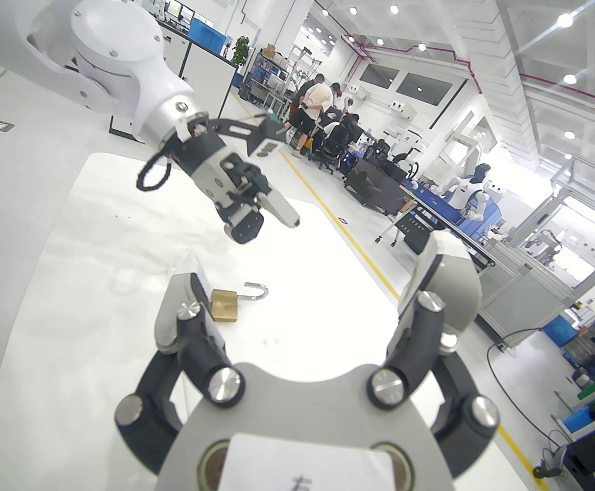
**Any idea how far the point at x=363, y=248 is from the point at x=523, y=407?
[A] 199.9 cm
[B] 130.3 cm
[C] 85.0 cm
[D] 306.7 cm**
A

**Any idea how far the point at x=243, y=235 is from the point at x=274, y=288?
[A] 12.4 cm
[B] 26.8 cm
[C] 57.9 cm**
A

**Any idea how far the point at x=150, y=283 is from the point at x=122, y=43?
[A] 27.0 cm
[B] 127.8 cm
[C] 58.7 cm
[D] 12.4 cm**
A

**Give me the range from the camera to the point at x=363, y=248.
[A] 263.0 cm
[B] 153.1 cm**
A

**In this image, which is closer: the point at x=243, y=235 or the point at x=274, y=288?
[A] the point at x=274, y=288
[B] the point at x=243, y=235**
B

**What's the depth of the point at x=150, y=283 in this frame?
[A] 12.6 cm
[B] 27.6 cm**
B

